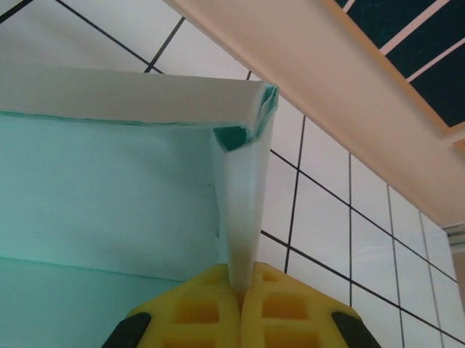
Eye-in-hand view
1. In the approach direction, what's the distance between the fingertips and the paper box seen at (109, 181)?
About 1.9 in.
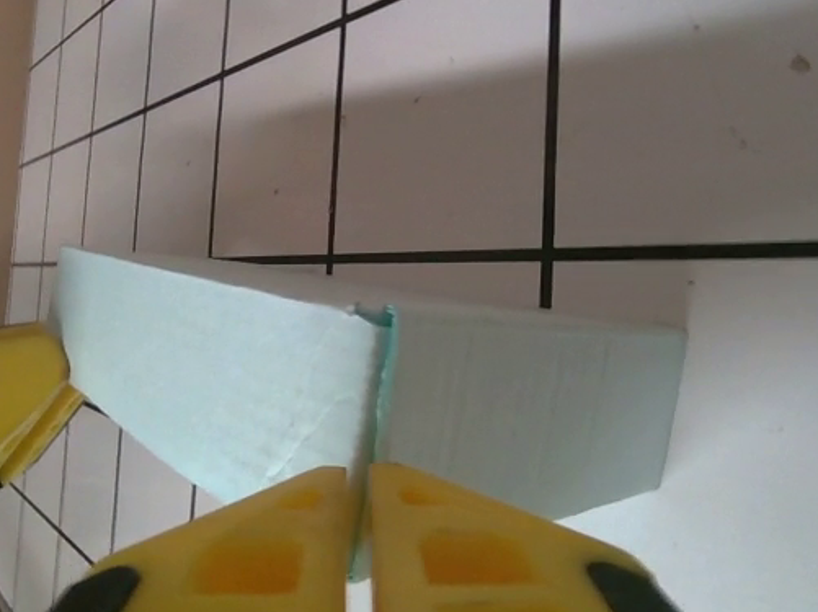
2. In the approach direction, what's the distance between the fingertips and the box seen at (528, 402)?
About 0.9 in.
